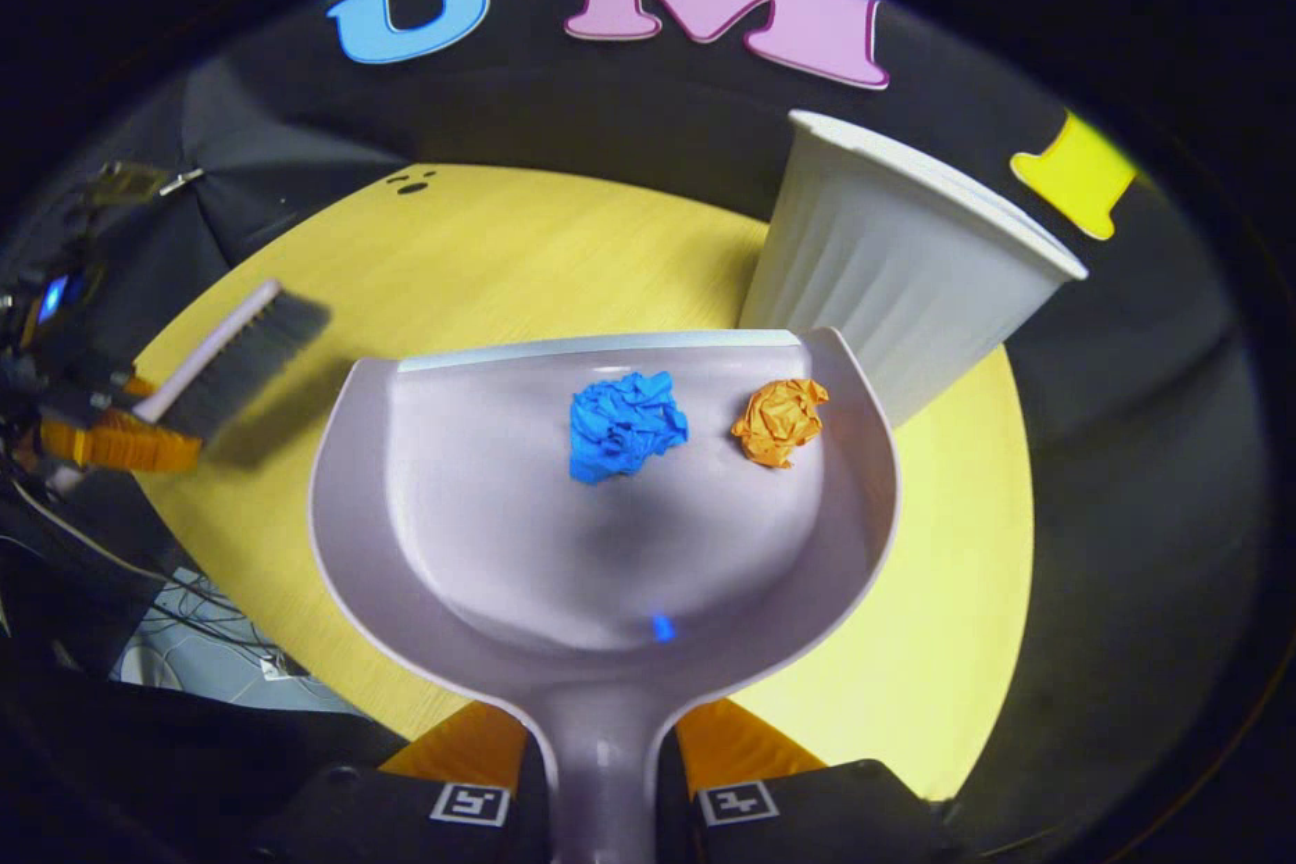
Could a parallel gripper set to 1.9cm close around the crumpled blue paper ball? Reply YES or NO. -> NO
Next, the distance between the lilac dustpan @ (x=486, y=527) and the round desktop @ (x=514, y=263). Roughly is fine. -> Around 28cm, point to point.
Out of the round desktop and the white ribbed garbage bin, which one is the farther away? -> The round desktop.
